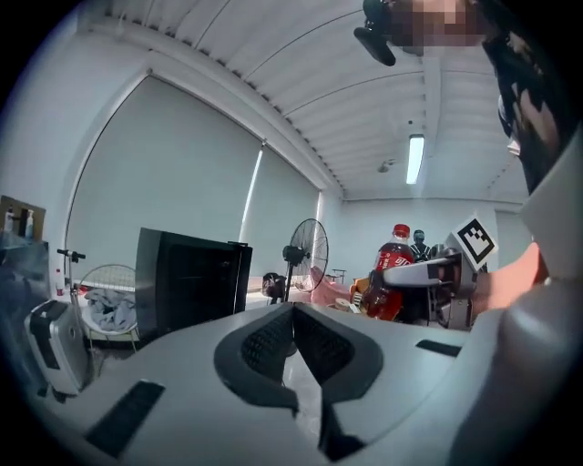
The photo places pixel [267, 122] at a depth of 5.2 feet.
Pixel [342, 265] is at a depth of 11.4 feet.
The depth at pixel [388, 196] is 10.2 feet.
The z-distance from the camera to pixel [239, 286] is 2.1 feet.
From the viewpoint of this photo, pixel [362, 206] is 11.6 feet away.
